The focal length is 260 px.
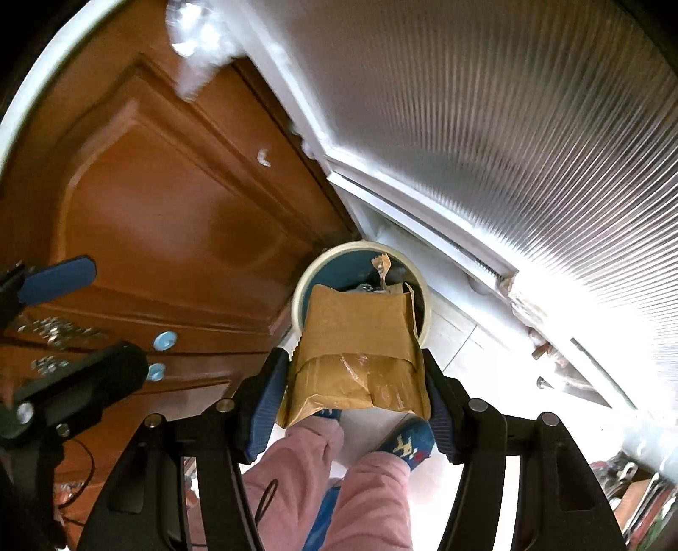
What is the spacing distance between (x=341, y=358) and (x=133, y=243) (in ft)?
0.90

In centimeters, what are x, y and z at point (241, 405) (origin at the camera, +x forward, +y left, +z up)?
(6.9, 3.0, -3.7)

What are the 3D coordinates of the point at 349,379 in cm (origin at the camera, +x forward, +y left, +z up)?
(8.8, -0.2, -3.4)

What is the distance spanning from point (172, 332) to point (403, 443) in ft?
1.71

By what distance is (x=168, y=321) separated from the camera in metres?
0.33

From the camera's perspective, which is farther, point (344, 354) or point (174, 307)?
point (174, 307)

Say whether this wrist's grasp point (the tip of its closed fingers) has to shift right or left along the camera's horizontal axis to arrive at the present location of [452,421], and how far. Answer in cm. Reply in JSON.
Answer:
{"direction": "right", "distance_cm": 3.0}

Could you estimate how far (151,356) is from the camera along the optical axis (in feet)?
1.06

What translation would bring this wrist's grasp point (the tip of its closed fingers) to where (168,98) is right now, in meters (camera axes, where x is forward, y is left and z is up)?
(0.028, 0.160, 0.204)

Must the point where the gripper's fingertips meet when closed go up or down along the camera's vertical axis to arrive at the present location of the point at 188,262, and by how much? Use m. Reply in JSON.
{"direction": "up", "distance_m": 0.062}

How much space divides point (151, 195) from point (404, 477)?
2.088ft

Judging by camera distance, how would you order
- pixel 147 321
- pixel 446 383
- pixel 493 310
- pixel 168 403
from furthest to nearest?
pixel 493 310 → pixel 168 403 → pixel 147 321 → pixel 446 383

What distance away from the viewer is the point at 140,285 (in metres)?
0.26

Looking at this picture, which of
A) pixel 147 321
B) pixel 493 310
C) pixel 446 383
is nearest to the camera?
pixel 446 383

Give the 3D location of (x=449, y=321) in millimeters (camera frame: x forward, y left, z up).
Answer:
(584, -254, -94)

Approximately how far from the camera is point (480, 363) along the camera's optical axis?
0.55m

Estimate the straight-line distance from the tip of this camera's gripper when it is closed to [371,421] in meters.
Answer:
0.56

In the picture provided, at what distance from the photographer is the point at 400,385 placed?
0.08m

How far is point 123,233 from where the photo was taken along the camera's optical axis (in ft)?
0.67

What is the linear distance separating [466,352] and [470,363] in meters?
0.03

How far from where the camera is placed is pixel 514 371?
0.52 metres

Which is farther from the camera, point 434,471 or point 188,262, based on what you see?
point 434,471

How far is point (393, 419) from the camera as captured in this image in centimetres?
57.7

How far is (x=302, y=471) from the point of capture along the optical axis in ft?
1.22

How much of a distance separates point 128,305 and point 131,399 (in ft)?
0.62

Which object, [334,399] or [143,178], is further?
[143,178]

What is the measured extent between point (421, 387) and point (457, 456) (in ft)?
0.10
